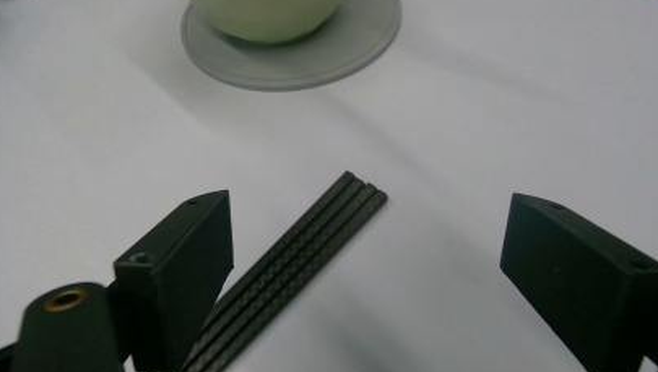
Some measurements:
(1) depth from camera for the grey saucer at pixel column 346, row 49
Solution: It's about 23.1 centimeters away.
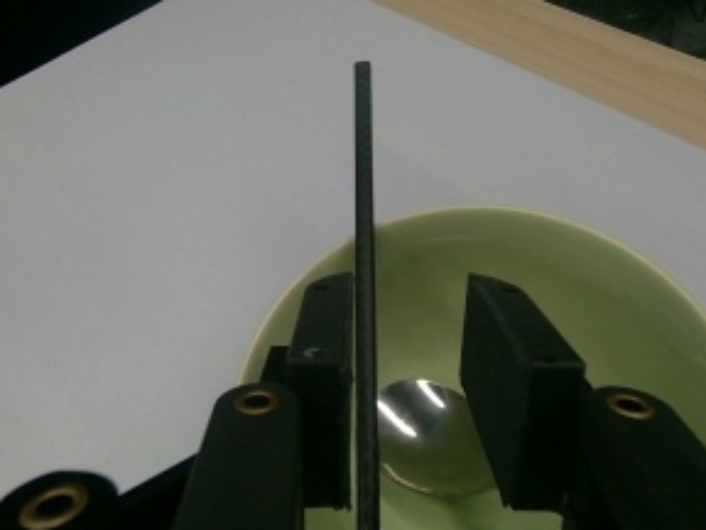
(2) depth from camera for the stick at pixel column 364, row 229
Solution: It's about 14.9 centimeters away.
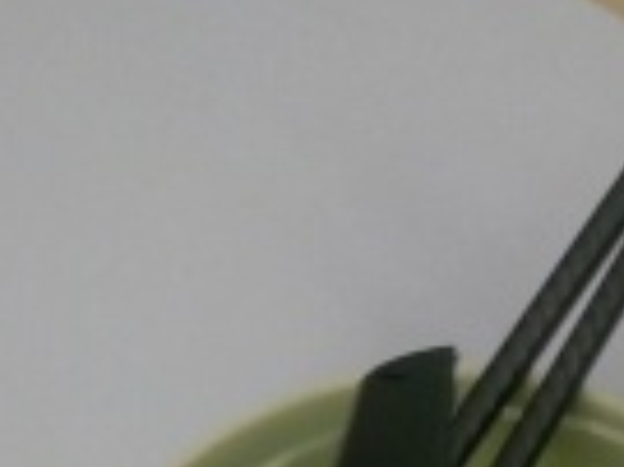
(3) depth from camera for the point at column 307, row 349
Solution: It's about 26.3 centimeters away.
